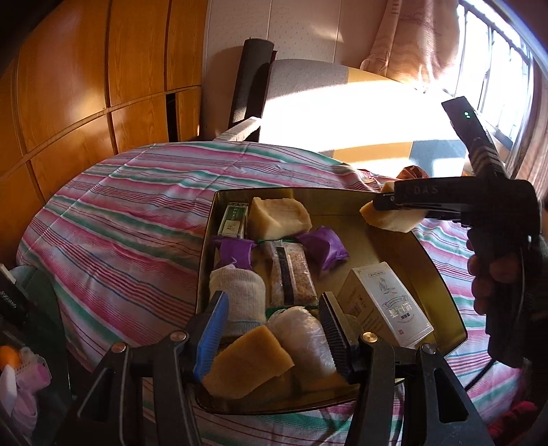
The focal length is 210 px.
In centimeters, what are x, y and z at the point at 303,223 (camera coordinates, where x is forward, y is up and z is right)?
(28.0, 2.2, 4.1)

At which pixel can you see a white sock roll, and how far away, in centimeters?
(240,288), 18.7 centimeters

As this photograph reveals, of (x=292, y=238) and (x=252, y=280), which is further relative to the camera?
(x=292, y=238)

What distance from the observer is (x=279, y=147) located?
0.51 meters

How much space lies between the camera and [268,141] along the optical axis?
0.98 metres

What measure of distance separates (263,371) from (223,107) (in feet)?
4.70

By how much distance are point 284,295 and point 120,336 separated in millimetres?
191

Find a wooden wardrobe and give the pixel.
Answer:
(86,86)

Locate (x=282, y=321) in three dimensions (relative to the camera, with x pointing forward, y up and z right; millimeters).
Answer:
(166, -68, 8)

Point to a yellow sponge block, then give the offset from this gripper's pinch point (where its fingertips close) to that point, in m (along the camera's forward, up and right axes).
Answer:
(279, 218), offset (0.139, 0.063, 0.009)

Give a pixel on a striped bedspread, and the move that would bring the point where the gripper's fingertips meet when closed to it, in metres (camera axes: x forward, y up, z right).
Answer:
(130, 220), offset (0.179, 0.070, -0.250)

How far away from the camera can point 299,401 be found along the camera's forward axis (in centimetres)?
15.1

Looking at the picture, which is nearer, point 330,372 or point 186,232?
point 330,372

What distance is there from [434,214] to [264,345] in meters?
0.22

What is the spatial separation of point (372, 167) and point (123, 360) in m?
1.09

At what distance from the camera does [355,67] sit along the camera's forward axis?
31.72 inches

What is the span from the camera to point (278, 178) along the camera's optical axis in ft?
1.43

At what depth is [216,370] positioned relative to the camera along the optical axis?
120 mm

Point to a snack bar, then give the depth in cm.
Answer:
[291, 274], 22.5 cm

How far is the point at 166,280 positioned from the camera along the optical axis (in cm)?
23.6

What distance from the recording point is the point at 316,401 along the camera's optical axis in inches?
5.90

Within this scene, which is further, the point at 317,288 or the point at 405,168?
the point at 405,168

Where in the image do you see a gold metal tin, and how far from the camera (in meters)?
(442,285), 0.195 meters
